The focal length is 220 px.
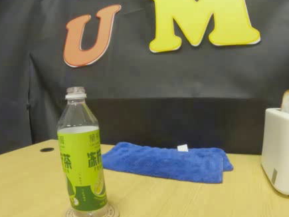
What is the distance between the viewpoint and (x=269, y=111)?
1.510 feet

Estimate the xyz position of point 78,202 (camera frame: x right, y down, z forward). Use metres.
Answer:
(-0.096, 0.145, 0.272)

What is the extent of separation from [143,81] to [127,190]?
0.516 m

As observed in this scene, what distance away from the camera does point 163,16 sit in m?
0.776

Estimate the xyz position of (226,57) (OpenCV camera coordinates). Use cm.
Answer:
(25.1, -19.3, 64.2)

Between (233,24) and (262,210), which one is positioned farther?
(233,24)

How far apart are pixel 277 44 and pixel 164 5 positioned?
447 mm

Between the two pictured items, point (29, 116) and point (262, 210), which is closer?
point (262, 210)

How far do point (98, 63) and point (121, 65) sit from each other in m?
0.136

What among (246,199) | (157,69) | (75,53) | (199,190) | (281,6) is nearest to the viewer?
(246,199)

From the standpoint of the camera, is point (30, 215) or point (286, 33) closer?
point (30, 215)

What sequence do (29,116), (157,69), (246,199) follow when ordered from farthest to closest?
(29,116) → (157,69) → (246,199)

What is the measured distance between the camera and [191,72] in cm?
71.2

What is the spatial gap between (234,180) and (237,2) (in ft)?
2.071

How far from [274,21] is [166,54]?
15.48 inches

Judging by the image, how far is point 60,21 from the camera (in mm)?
1180

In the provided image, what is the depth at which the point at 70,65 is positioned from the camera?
107.5 centimetres

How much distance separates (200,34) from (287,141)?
50.8cm

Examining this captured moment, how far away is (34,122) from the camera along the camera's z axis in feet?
4.157

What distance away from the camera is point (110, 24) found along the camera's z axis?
0.929 m

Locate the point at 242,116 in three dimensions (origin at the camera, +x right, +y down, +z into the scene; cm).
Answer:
(29.7, 1.5, 62.1)

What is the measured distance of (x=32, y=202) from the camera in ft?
1.108

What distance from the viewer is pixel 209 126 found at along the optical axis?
680mm
